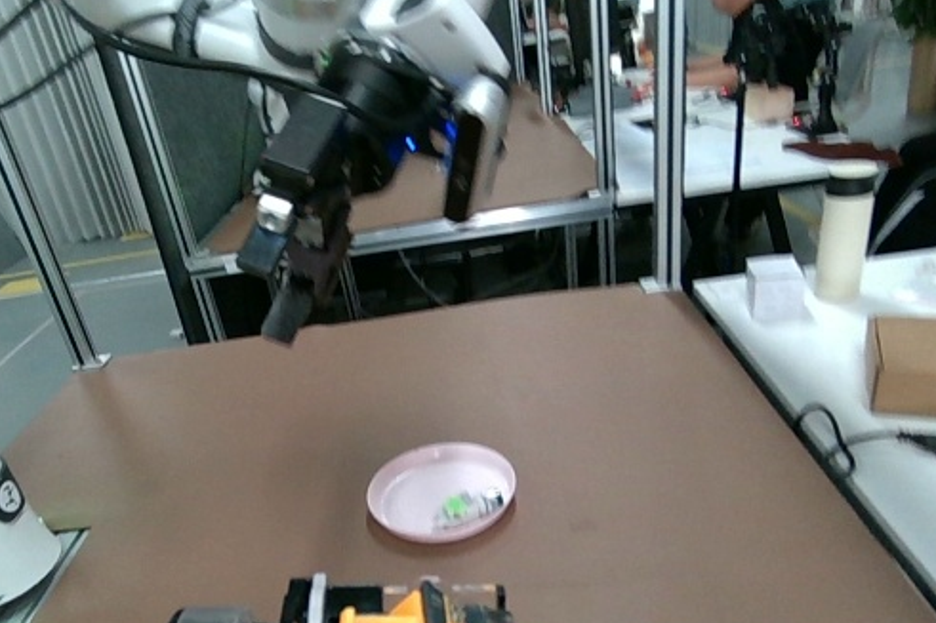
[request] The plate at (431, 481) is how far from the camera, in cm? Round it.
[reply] It's roughly 94cm from the lens.
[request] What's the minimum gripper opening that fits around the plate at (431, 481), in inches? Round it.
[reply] Best guess: 7in.
